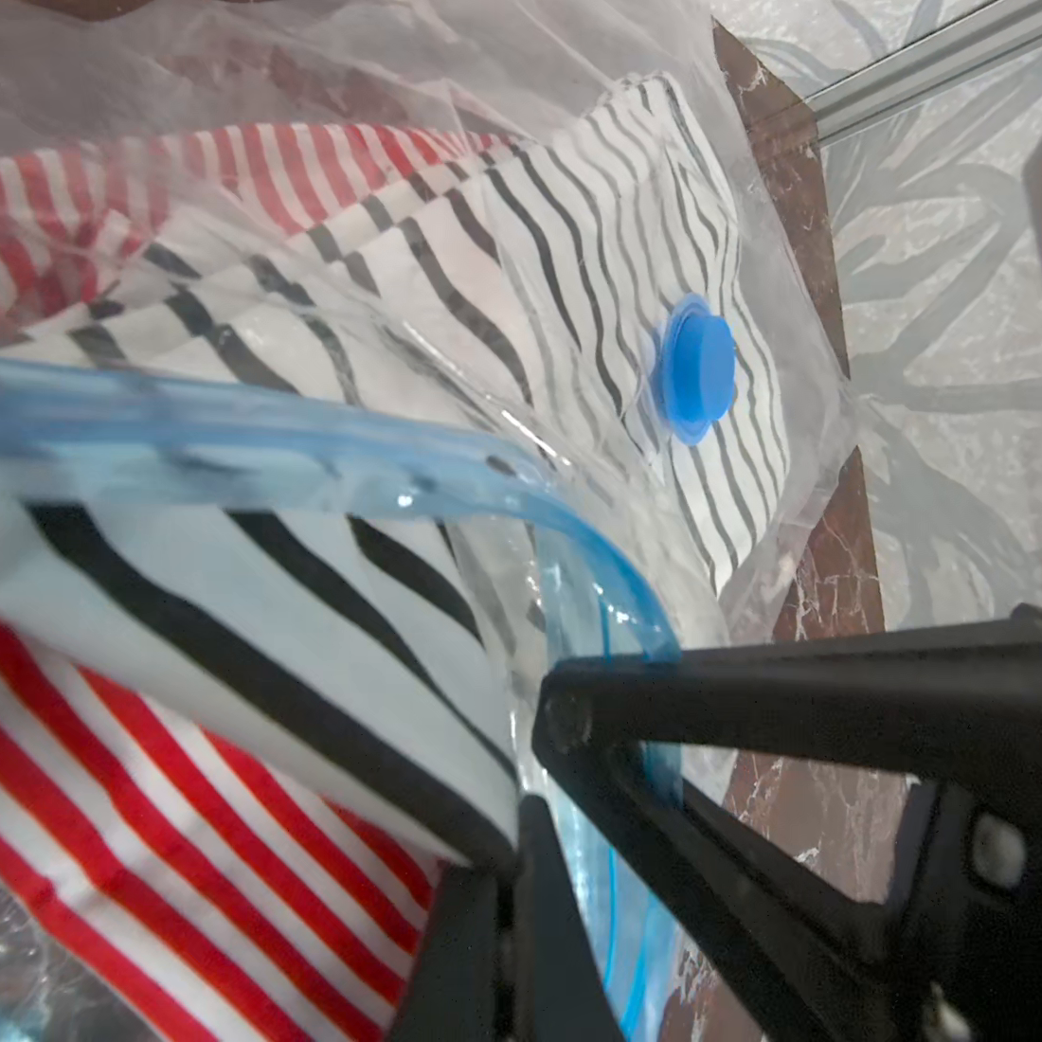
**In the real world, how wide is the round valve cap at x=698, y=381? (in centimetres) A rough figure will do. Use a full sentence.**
Measured across, the round valve cap at x=698, y=381 comes to 4 centimetres.

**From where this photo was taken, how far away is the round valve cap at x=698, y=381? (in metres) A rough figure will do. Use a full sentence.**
Measured from the camera, the round valve cap at x=698, y=381 is 0.27 metres away.

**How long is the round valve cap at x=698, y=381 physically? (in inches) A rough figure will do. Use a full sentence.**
The estimated length of the round valve cap at x=698, y=381 is 2 inches.

